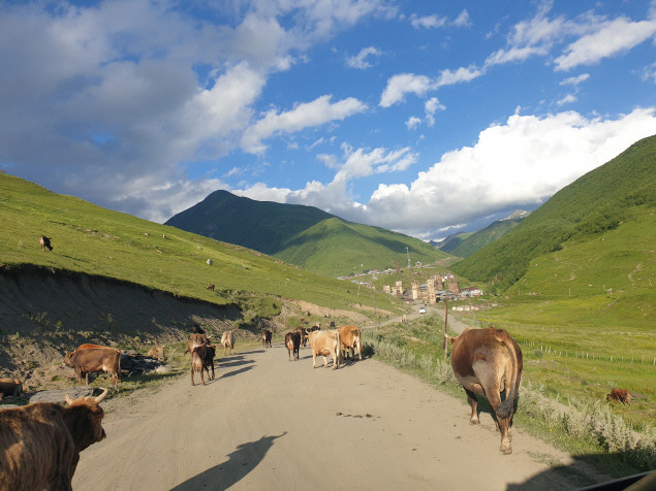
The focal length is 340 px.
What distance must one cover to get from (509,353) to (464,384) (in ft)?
6.25

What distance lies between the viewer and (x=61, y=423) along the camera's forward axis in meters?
5.51

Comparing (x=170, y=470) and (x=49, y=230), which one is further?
(x=49, y=230)

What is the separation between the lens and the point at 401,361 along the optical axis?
64.3 ft

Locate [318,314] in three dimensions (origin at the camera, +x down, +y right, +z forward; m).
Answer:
(12.51, -1.69, 61.78)

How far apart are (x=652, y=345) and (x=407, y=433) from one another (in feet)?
183

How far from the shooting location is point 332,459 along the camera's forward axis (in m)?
8.23

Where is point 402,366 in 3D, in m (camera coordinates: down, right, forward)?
(6.72, 4.12, 18.78)

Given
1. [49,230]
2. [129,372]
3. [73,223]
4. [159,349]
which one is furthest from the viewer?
[73,223]

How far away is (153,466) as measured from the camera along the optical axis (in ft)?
27.2

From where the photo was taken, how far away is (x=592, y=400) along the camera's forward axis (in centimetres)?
1777

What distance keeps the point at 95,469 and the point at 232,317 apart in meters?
36.8

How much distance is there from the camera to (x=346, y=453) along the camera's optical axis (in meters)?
8.52

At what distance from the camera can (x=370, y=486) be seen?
702cm

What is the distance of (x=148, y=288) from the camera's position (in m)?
34.8

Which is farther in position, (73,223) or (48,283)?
(73,223)

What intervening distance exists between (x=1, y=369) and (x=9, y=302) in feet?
24.0

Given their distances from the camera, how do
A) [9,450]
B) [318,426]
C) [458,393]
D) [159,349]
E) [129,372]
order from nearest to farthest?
[9,450] → [318,426] → [458,393] → [129,372] → [159,349]

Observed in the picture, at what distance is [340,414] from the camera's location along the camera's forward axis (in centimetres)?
1153

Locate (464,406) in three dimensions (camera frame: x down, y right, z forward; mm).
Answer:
(5533, 4667, 11609)

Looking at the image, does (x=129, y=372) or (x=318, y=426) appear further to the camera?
(x=129, y=372)

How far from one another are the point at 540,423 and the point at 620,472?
122 inches

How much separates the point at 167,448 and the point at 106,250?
50194 millimetres
